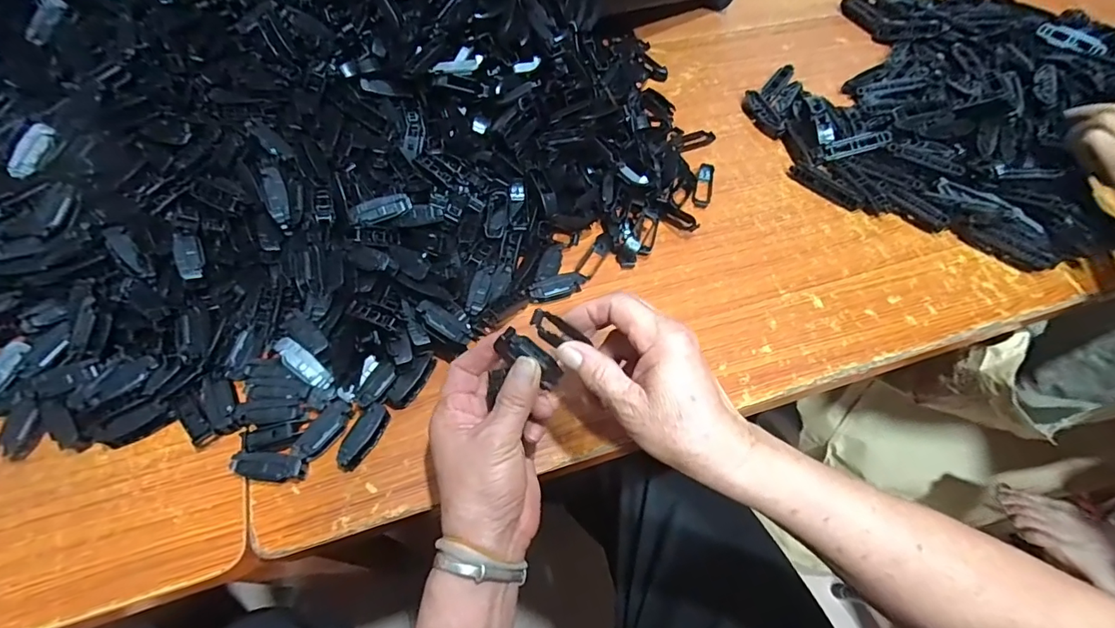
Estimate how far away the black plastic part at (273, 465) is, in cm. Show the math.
Opposite edges: (231, 467), (307, 467)
Physical span: about 5.5 cm
Apparent span = 307 - 231 = 76 px
Focal length: about 490 px
Distance = focal length * physical span / apparent span = 490 * 5.5 / 76 = 35.5 cm
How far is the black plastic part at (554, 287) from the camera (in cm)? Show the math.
Opposite edges: (528, 296), (588, 278)
Physical span: about 5.6 cm
Apparent span = sqrt((588 - 528)^2 + (296 - 278)^2) = 63 px
Distance = focal length * physical span / apparent span = 490 * 5.6 / 63 = 43.6 cm
